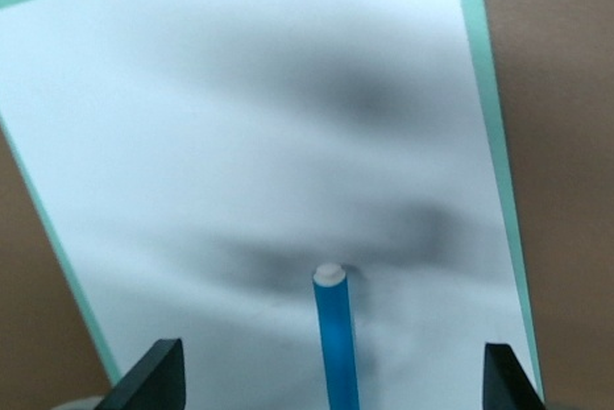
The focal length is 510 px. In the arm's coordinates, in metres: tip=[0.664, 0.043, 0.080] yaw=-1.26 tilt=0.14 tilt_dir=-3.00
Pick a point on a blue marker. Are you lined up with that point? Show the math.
Blue marker: pixel (330, 278)
Where the gripper would land: (351, 252)
Offset right in the image ≈ -0.010 m
Offset up in the image ≈ -0.011 m
Image right, in the arm's axes = (cos(yaw), sin(yaw)) = (cos(-1.26), sin(-1.26)) = (0.306, -0.952)
Image up, in the arm's axes = (-sin(yaw), cos(yaw)) = (0.952, 0.306)
Move = offset right × image right + offset up × image up = -0.010 × (0.306, -0.952) + (-0.011) × (0.952, 0.306) = (-0.014, 0.006) m
New position = tip + move = (0.664, 0.043) + (-0.014, 0.006) = (0.650, 0.049) m
Distance to move = √((-0.014)² + 0.006²) = 0.015 m
Lined up (within 0.02 m)? 0.015 < 0.02, so yes
